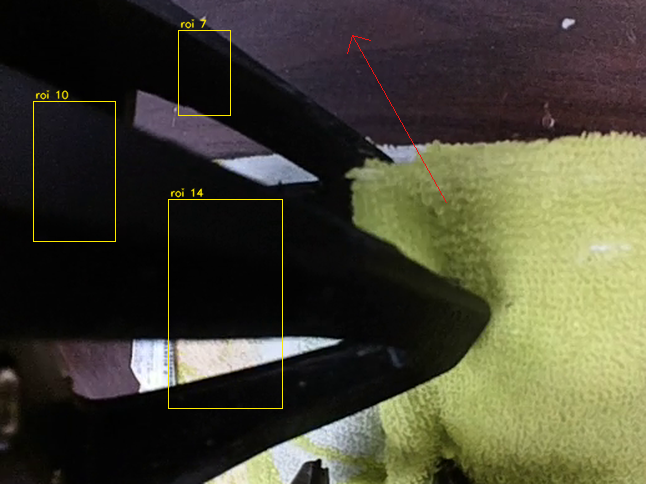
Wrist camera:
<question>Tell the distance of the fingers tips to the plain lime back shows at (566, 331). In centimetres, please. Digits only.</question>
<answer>5.8</answer>
